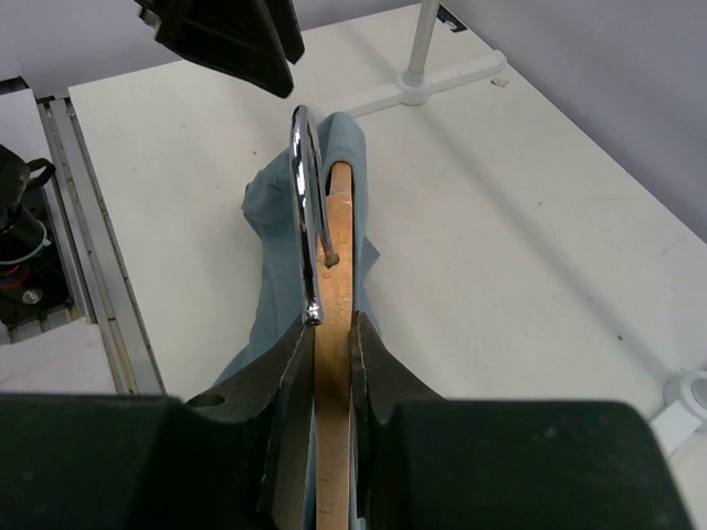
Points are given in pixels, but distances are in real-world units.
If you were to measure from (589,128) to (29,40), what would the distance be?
2.824 feet

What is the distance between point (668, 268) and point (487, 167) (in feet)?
0.90

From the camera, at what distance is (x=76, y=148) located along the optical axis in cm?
61.9

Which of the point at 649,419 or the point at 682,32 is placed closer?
the point at 649,419

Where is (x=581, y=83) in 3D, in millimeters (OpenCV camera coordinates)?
(360, -298, 677)

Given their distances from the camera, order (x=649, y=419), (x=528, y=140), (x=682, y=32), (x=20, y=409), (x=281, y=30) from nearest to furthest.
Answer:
1. (x=20, y=409)
2. (x=281, y=30)
3. (x=649, y=419)
4. (x=682, y=32)
5. (x=528, y=140)

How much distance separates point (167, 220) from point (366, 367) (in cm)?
52.1

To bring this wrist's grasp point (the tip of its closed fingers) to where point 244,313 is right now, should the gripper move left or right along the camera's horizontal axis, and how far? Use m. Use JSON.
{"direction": "left", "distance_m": 0.118}

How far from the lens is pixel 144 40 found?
2.267 ft

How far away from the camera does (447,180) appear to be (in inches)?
24.27

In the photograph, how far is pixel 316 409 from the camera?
0.12m

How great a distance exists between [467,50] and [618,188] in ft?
1.20

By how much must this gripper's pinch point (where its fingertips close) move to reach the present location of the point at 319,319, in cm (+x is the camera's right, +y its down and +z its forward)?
(-0.4, -0.3, -2.4)

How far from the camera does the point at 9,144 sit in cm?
59.1

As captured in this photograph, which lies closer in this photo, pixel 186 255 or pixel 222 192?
pixel 186 255

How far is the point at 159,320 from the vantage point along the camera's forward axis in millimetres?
480

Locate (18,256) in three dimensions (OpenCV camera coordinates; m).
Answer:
(-0.374, -0.016, 0.476)

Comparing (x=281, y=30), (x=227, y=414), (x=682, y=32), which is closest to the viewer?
(x=227, y=414)

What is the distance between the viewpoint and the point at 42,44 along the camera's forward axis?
63.1cm

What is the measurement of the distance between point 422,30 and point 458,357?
0.45 m

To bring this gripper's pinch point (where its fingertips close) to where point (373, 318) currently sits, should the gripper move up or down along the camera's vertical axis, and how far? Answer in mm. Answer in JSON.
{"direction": "down", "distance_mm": 37}

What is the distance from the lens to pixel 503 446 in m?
0.03

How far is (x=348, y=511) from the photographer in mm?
124

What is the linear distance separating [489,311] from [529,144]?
310 millimetres

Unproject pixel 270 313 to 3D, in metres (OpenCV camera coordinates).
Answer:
(-0.088, 0.044, 0.457)

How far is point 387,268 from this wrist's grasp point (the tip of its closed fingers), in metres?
0.39

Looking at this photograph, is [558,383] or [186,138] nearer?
[558,383]
